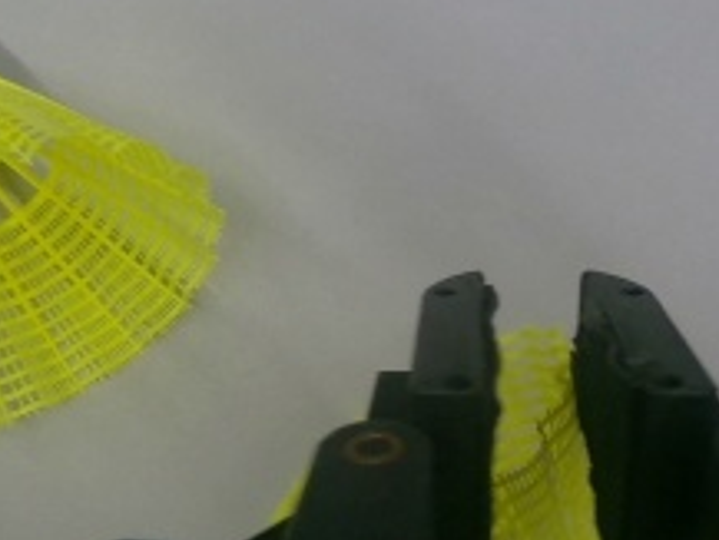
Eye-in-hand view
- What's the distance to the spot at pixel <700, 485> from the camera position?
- About 2.8 inches from the camera.
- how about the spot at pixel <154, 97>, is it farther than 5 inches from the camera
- Yes.
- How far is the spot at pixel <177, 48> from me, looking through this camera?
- That's 6.6 inches.
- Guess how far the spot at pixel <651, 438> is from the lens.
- Roughly 2.8 inches.
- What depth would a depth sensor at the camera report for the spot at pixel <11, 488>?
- 5.7 inches.
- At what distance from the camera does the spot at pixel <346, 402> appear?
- The depth is 6.0 inches.
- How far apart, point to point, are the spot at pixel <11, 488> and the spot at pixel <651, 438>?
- roughly 4.8 inches
